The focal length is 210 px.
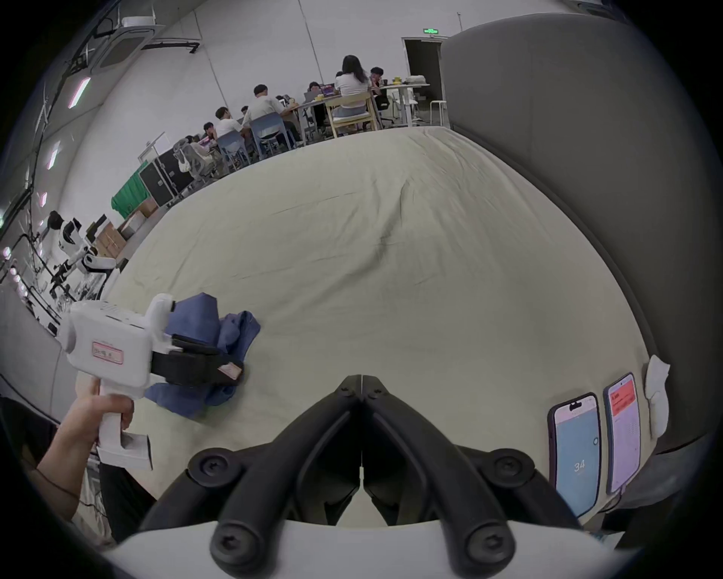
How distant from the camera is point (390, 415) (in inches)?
2.99

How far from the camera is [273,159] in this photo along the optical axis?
96.3 centimetres

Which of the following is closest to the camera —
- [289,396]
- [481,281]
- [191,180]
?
[289,396]

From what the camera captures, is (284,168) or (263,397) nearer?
(263,397)

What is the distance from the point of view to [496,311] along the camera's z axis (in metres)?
0.24

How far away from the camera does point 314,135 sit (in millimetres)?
3188

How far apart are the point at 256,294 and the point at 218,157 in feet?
13.31

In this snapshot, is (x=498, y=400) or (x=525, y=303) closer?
(x=498, y=400)

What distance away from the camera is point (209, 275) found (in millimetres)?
410

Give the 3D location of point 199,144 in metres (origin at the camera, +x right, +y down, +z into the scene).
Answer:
(-2.809, -2.524, 2.450)

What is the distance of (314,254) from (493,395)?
339 mm

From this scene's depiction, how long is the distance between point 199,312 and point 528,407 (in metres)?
0.41

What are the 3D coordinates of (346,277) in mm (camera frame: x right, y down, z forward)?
(-22, -19, 322)

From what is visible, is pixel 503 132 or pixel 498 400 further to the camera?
pixel 503 132

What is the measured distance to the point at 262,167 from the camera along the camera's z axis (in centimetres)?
90.4

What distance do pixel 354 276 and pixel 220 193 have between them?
933mm

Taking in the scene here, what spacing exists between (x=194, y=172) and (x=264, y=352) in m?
4.03

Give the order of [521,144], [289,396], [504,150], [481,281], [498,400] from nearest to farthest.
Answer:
1. [498,400]
2. [289,396]
3. [481,281]
4. [521,144]
5. [504,150]

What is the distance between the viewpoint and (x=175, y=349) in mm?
177

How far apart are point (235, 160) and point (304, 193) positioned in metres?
3.83

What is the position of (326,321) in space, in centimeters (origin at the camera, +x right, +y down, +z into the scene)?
(-4.6, 4.1, 28.1)

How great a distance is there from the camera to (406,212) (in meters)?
0.40

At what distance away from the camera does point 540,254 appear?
276 mm
